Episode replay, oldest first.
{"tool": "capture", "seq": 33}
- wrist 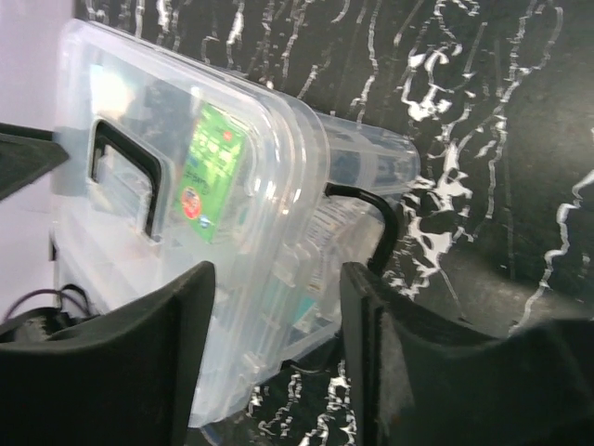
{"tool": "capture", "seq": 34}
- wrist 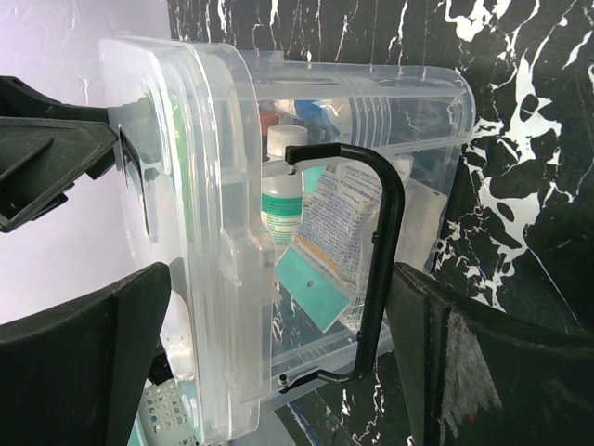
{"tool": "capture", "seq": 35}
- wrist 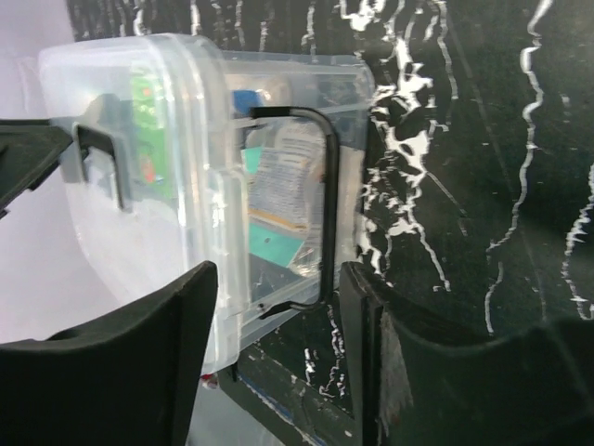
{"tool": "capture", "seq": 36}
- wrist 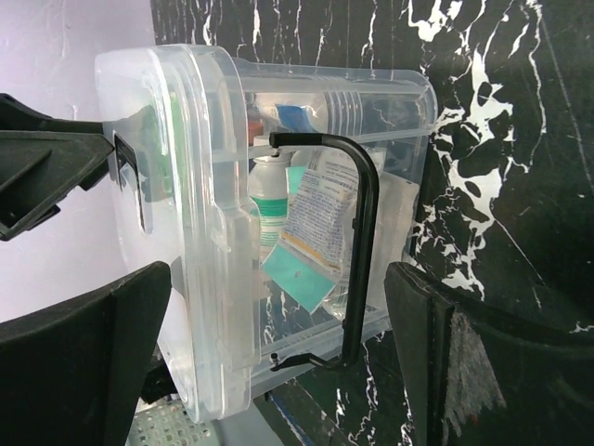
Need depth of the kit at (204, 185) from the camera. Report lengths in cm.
About 12.1 centimetres.
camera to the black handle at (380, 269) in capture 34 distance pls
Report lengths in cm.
About 12.8 centimetres.
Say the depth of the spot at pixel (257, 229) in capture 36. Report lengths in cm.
About 12.6 centimetres.
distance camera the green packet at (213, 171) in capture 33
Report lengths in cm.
About 15.1 centimetres.
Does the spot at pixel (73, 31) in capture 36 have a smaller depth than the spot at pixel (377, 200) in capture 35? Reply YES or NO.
NO.
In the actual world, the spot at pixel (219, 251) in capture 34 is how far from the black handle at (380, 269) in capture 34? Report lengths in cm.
About 5.6 centimetres.
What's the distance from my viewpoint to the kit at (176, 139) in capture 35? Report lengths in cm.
About 14.2 centimetres.
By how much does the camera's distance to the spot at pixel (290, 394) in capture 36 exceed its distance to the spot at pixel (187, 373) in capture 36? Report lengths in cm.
About 25.3 centimetres.
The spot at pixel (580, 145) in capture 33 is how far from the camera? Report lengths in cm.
About 17.4 centimetres.
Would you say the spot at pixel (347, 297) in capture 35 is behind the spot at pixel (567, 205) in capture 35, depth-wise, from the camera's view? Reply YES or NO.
NO.
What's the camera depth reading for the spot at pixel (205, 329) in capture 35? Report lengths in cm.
About 12.8 centimetres.
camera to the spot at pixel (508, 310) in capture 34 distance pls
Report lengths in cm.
About 16.4 centimetres.
